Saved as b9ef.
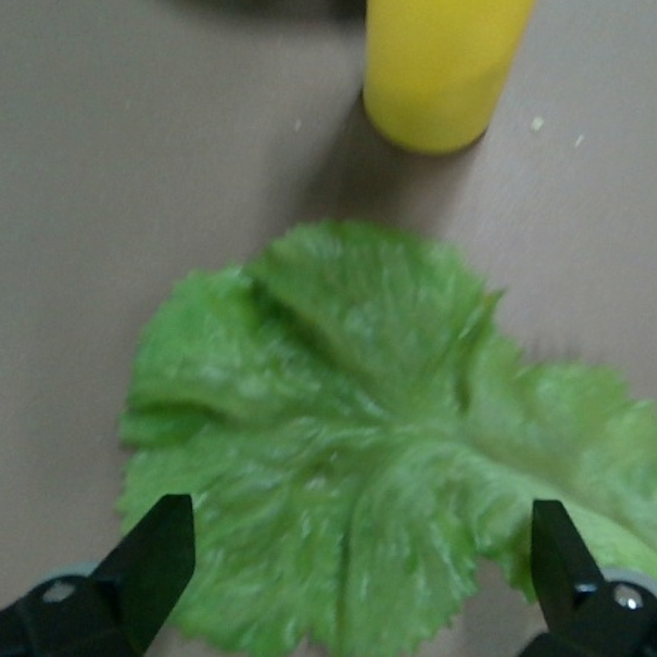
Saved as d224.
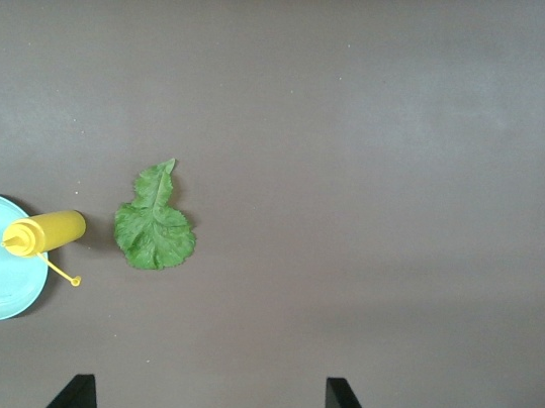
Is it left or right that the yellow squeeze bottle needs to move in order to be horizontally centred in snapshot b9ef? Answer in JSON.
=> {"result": "left"}
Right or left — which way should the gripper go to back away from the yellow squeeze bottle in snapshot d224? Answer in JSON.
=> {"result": "right"}
